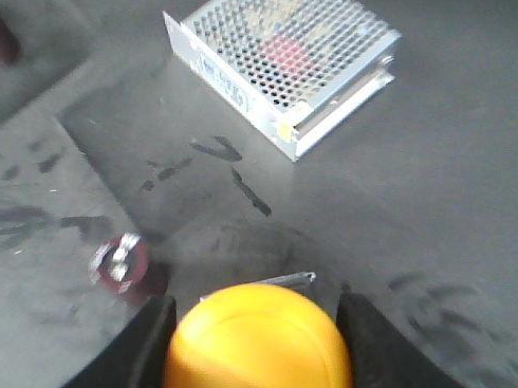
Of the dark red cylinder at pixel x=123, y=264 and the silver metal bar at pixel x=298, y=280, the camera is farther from the silver metal bar.
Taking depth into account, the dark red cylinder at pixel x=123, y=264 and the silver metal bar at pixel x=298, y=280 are one hundred six millimetres apart.
